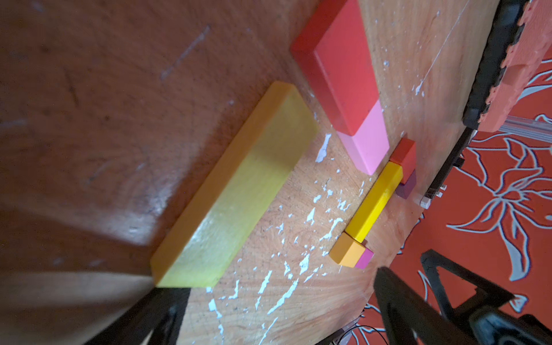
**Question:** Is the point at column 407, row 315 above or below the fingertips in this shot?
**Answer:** Below.

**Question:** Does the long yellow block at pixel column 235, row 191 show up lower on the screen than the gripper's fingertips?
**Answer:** No.

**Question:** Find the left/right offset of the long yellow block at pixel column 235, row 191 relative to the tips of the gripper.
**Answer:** 0.7 in to the left.

